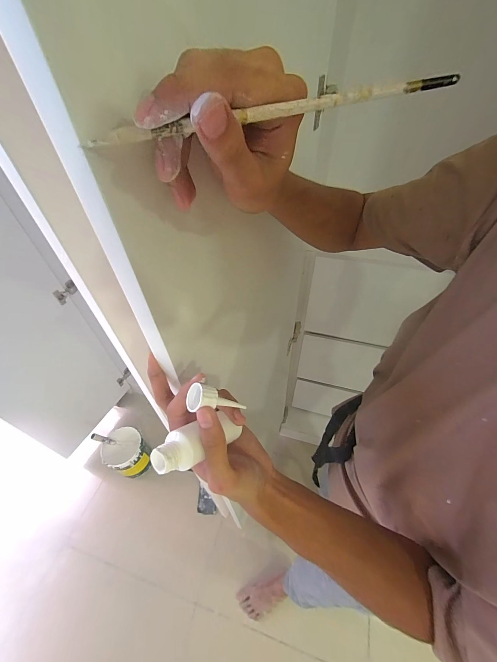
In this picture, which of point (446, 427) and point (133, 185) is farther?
point (446, 427)

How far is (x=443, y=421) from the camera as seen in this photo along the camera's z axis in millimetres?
270

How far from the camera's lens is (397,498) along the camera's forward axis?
0.33 metres

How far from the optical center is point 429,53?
2.721 ft

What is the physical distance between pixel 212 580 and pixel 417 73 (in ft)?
6.31

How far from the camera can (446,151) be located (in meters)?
1.05

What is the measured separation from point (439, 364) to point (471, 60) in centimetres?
113.1

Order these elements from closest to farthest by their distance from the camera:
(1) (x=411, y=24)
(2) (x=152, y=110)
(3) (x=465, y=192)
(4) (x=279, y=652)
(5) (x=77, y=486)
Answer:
(2) (x=152, y=110) < (3) (x=465, y=192) < (1) (x=411, y=24) < (4) (x=279, y=652) < (5) (x=77, y=486)

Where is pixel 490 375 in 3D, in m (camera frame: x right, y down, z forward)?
(0.206, 0.038, 0.229)

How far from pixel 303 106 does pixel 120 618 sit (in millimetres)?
1538

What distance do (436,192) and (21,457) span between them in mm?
2334

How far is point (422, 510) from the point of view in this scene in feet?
1.01

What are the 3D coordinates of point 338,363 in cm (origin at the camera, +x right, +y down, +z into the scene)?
(35.0, 12.7, 104.4)

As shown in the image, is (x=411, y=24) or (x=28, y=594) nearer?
(x=411, y=24)

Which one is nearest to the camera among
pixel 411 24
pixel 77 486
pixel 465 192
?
pixel 465 192

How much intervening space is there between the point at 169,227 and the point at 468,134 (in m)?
1.35

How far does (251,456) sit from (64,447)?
4.428 ft

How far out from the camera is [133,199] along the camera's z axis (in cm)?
15.5

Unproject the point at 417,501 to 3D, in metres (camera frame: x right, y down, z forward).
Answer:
(0.196, 0.198, 0.311)

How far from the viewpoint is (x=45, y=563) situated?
134.7 cm

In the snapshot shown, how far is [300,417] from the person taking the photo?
1334 mm

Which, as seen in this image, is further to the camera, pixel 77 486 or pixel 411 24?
pixel 77 486

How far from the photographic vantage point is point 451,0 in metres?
0.71
